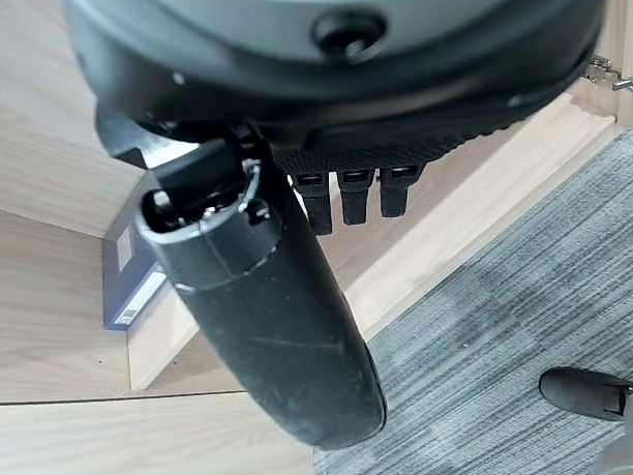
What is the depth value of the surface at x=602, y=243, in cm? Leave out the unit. 51.2
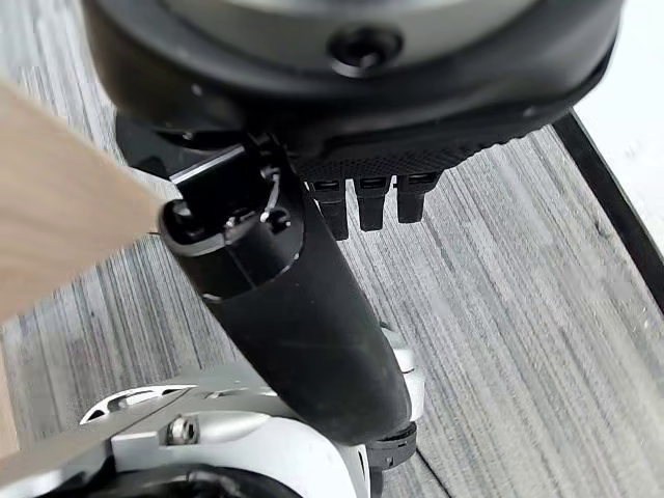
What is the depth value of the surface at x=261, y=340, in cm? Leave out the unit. 7.4
